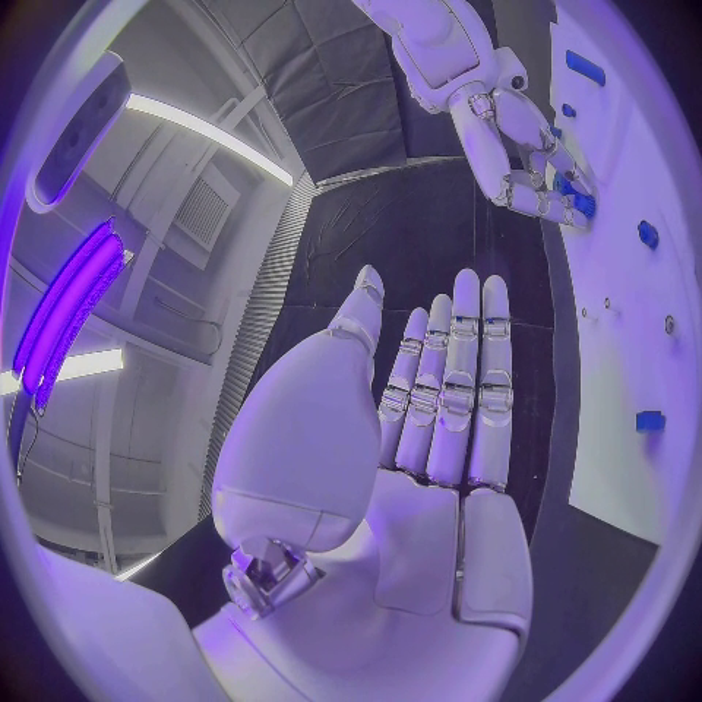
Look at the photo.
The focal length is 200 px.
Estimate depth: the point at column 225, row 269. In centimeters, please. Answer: 155.2 centimeters
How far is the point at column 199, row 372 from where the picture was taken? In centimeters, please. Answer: 135.2 centimeters
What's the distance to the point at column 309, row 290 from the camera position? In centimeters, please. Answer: 106.4 centimeters
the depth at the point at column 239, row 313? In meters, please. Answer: 1.348 meters
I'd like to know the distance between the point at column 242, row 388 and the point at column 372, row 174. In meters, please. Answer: 1.385 meters
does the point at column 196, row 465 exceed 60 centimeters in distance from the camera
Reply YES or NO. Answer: YES
